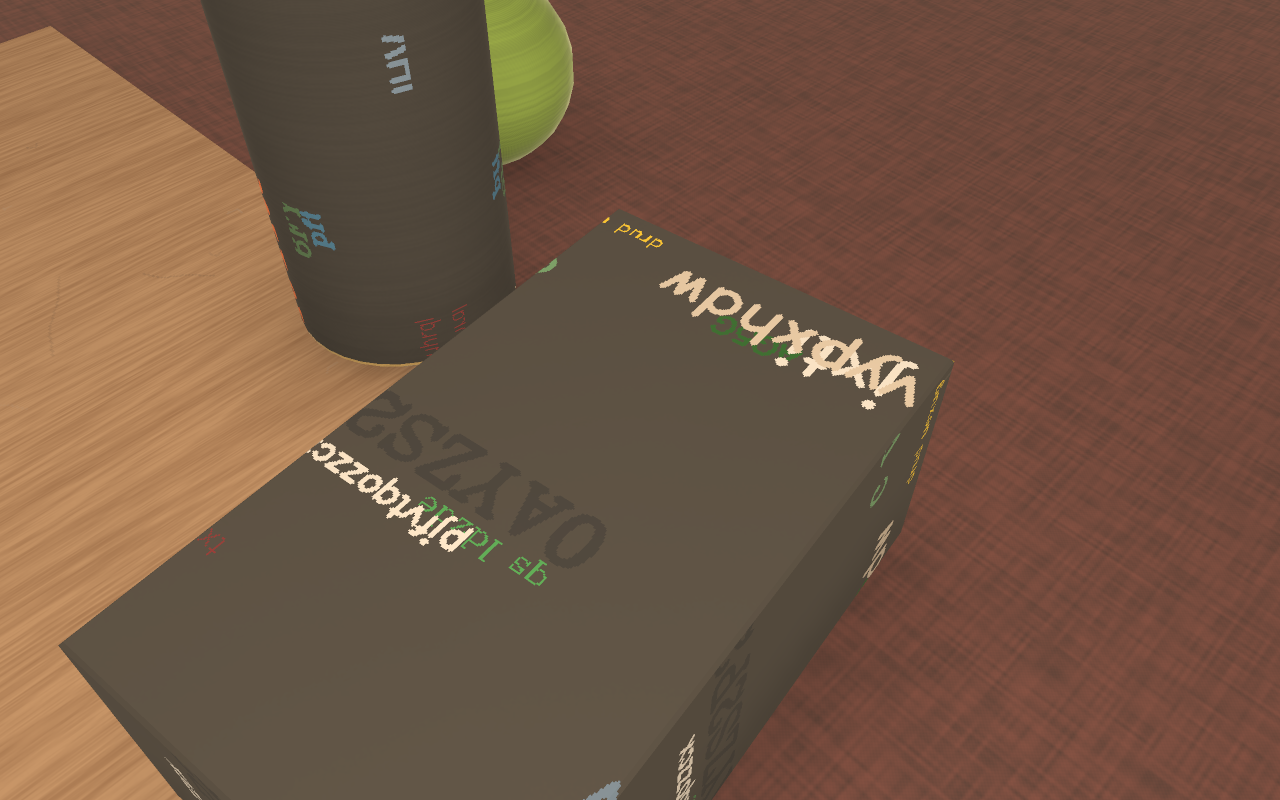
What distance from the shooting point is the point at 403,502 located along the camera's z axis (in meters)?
0.188

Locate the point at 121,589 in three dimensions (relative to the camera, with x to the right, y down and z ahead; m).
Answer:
(-0.126, 0.046, 0.248)

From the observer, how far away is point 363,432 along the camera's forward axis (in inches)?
7.89

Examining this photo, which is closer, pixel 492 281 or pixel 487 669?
pixel 487 669

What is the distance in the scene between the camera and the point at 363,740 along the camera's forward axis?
157mm

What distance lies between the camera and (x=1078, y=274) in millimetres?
335

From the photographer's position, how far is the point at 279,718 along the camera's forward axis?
0.159 meters

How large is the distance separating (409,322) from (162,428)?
0.075 metres

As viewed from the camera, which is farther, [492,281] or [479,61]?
[492,281]

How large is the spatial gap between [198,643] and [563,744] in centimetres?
6.3

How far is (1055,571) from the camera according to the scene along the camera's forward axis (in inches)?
10.04

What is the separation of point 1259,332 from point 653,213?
0.196 meters

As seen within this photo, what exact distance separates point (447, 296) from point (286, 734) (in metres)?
0.149

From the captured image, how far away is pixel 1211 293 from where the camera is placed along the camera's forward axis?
32.8 cm

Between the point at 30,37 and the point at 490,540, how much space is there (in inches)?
15.46

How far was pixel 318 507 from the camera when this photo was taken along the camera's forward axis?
0.616ft

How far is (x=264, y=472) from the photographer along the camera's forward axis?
0.274m

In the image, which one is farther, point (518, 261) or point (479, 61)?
point (518, 261)

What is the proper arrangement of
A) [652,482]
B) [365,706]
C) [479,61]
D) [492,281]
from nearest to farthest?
[365,706]
[652,482]
[479,61]
[492,281]

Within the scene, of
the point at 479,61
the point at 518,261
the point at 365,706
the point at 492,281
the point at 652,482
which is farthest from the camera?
the point at 518,261

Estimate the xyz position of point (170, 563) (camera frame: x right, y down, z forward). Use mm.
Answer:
(-82, 29, 179)

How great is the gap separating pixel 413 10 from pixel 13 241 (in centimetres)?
20.0

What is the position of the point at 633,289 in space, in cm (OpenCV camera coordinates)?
(-0.1, -2.5, 23.0)
